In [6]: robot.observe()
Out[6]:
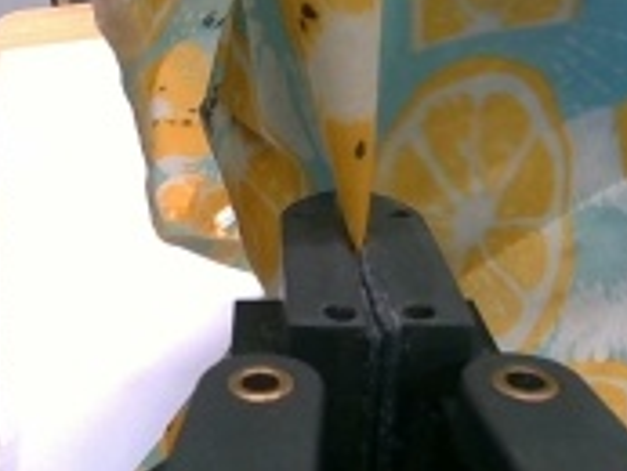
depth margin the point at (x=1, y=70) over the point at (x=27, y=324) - 151 millimetres
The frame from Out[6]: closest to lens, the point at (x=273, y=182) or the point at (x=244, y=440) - the point at (x=244, y=440)
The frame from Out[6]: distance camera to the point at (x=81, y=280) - 329 millimetres
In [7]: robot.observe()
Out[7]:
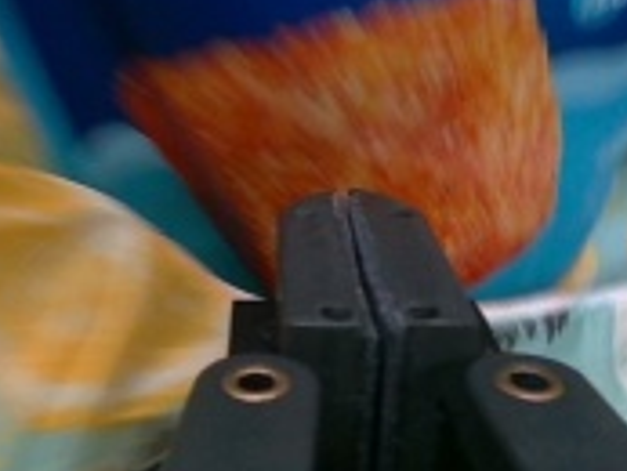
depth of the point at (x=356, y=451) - 80 millimetres
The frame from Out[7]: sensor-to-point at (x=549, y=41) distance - 137 millimetres
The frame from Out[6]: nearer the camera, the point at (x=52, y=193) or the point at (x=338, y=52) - the point at (x=338, y=52)
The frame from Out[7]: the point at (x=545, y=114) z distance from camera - 148 millimetres
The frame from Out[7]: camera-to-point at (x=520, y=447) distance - 63 millimetres
